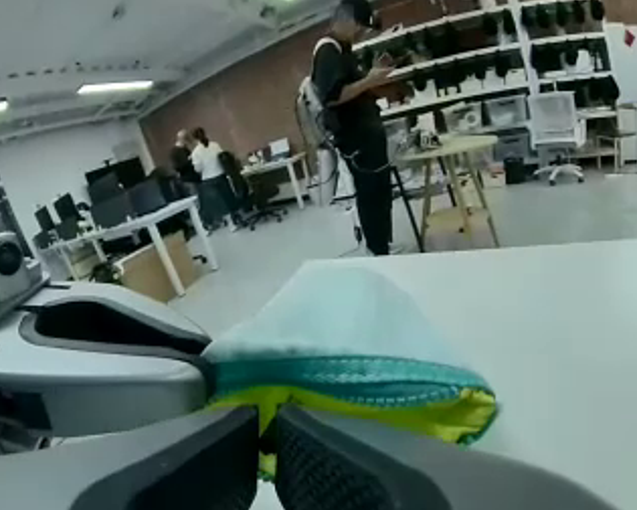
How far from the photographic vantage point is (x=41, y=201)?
379.1 cm

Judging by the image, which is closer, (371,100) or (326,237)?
(371,100)

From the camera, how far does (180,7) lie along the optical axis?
2.706 meters

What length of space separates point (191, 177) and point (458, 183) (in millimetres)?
3806

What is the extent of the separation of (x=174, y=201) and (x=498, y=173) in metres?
3.391

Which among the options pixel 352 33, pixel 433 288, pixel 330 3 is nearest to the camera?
pixel 433 288

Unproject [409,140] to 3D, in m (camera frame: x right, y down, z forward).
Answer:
(0.513, -0.626, 1.646)

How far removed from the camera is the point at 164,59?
3959mm

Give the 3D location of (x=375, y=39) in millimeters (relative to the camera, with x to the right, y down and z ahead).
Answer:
(726, -2479, 3175)

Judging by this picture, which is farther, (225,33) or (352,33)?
(225,33)

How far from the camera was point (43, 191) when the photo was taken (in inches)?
150.35

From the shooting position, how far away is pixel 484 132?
3166 millimetres

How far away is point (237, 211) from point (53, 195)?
327.0cm

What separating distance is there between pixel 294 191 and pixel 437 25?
110.93 inches

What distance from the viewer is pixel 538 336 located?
9.19 inches

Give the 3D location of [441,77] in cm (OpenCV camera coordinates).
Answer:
(143.2, -196.2, 314.6)

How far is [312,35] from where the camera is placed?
3.793 m

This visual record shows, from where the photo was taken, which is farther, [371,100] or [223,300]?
[223,300]

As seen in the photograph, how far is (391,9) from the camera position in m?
3.181

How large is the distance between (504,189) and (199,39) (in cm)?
442.1

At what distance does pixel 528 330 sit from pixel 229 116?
531.7 cm

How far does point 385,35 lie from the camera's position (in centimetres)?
312.1

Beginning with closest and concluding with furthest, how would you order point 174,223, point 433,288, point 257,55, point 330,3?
point 433,288 → point 174,223 → point 330,3 → point 257,55
